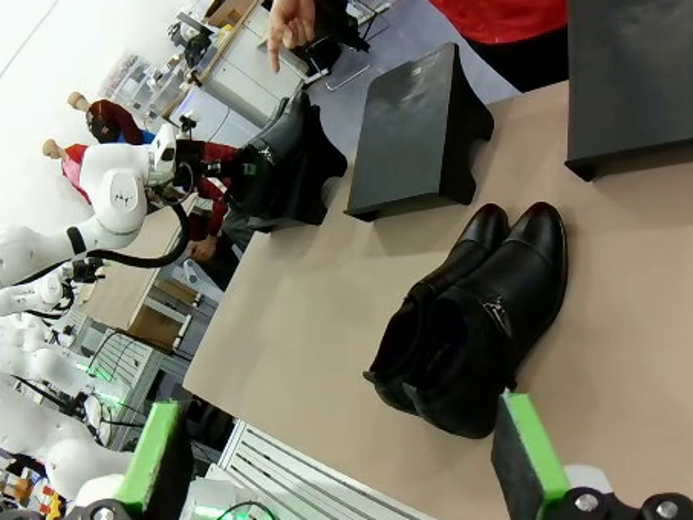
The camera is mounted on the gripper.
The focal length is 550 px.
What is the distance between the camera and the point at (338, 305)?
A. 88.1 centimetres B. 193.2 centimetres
A. 88.1 centimetres
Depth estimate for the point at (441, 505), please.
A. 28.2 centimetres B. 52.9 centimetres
B. 52.9 centimetres
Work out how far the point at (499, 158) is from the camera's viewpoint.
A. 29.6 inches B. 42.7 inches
A. 29.6 inches
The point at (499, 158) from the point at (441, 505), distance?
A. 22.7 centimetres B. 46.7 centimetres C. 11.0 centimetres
B. 46.7 centimetres
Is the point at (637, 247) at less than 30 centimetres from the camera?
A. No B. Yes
A. No
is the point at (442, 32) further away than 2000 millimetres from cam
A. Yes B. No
A. Yes
